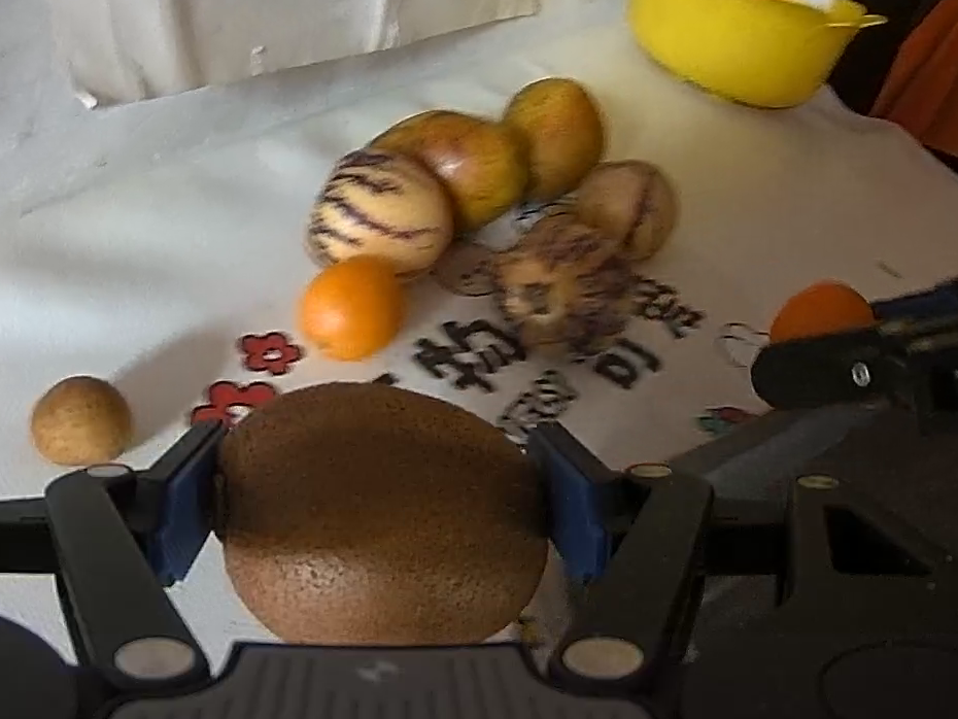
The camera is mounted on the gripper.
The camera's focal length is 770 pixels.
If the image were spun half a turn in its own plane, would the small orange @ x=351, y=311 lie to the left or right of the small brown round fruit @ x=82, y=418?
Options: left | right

left

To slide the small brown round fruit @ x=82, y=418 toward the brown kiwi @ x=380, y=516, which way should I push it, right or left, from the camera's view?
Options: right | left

right

